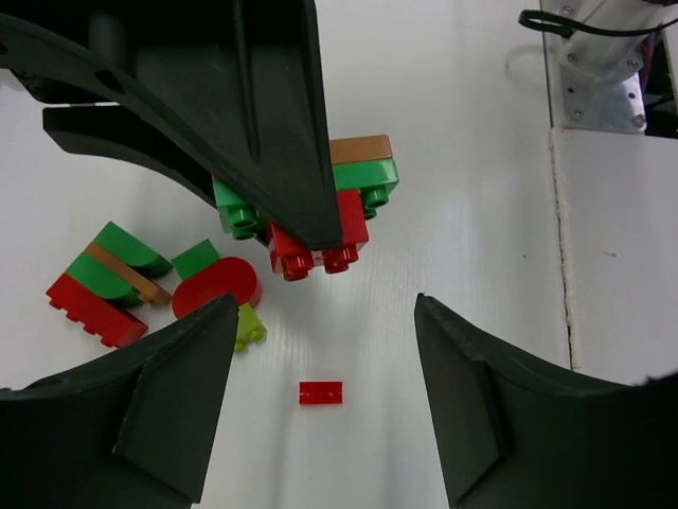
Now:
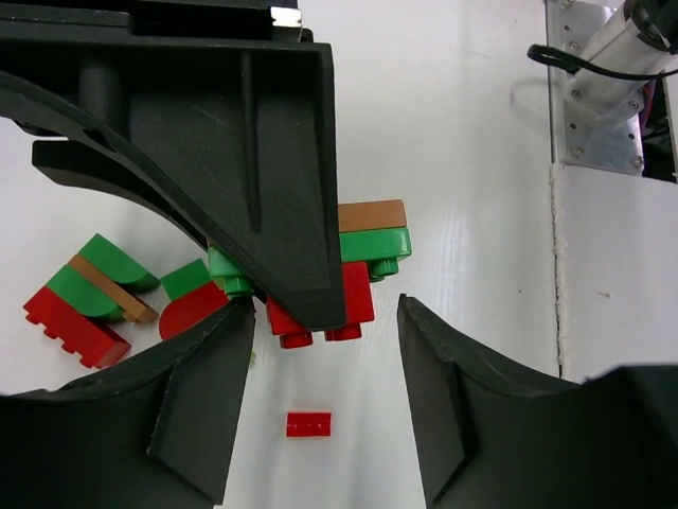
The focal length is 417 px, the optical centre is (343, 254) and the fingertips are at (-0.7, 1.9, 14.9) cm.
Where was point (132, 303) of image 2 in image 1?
[146, 285]
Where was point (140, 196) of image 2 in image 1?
[146, 155]
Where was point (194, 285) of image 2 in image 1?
[202, 265]
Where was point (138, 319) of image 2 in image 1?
[153, 300]
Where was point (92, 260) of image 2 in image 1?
[107, 246]
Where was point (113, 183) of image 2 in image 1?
[122, 144]
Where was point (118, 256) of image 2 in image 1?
[130, 241]
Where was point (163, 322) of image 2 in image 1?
[176, 302]
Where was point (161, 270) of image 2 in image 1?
[171, 253]
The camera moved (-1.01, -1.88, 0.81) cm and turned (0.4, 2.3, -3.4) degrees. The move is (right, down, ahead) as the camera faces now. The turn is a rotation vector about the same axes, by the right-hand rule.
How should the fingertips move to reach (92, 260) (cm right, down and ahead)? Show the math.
In image 1: (107, 246)
Lens distortion: small
Without the rotation = (107, 246) rotated by (-0.4, -2.3, 3.4) degrees = (85, 234)
Parallax in y = 234 - 260 = -26 px
Pixels from centre = 234 - 254 = -20 px
Depth = (focal length × move down - pixels from centre × move ahead) / parallax = (417 × (-1.88) - (-20) × 0.81) / (-26) = (-783.96 - (-16.2)) / (-26) = -767.76 / (-26) = 29.5 cm
Right of the camera = (x - centre x) × depth / focal length = (92 - 343) × 29.5 / 417 = -17.8 cm
Down from the camera = (y - centre y) × depth / focal length = (260 - 254) × 29.5 / 417 = 0.4 cm
Offset = (right, down, depth) - fingertips = (-17.8, 0.4, 29.5) - (-0.7, 1.9, 14.9) = (-17.1, -1.5, 14.6) cm
Between the fingers? no
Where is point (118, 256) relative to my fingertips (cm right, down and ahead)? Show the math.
In image 1: (130, 241)
Lens distortion: small
Without the rotation = (130, 241) rotated by (-0.4, -2.3, 3.4) degrees = (110, 230)
Parallax in y = 230 - 256 = -26 px
Pixels from centre = 230 - 254 = -24 px
Depth = (focal length × move down - pixels from centre × move ahead) / parallax = (417 × (-1.88) - (-24) × 0.81) / (-26) = (-783.96 - (-19.44)) / (-26) = -764.52 / (-26) = 29.4 cm
Right of the camera = (x - centre x) × depth / focal length = (118 - 343) × 29.4 / 417 = -15.9 cm
Down from the camera = (y - centre y) × depth / focal length = (256 - 254) × 29.4 / 417 = 0.1 cm
Offset = (right, down, depth) - fingertips = (-15.9, 0.1, 29.4) - (-0.7, 1.9, 14.9) = (-15.2, -1.8, 14.5) cm
Between the fingers? no
